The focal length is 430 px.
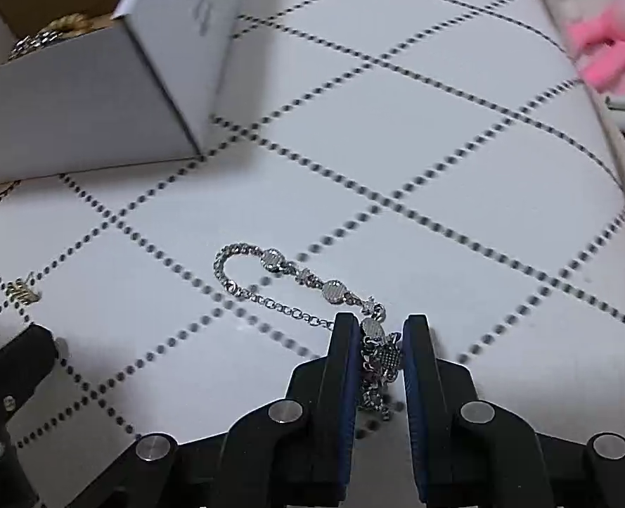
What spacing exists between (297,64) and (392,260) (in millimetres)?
96

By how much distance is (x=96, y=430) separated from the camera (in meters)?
0.133

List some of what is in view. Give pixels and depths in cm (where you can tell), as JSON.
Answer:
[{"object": "table", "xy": [453, 134], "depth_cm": 15.0}, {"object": "silver chain bracelet", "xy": [334, 291]}]

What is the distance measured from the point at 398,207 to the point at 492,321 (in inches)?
1.94

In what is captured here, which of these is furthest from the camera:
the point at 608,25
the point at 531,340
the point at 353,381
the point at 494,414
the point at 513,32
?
the point at 608,25

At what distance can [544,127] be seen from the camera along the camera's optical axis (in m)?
0.144

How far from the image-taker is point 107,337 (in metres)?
0.144

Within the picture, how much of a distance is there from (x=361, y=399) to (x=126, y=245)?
0.101 m

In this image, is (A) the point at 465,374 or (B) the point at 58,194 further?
(B) the point at 58,194

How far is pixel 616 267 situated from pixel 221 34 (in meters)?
0.184

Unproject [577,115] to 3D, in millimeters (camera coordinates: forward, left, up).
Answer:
(144, -105, 55)

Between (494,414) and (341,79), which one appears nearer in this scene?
(494,414)

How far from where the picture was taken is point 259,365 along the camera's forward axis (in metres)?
0.133

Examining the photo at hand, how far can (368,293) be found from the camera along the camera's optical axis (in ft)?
0.443

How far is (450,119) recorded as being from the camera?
153mm

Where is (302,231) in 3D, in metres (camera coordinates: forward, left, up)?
(0.146, 0.003, 0.007)

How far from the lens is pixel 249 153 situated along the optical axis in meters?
0.160

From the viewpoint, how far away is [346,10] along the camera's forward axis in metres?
0.183
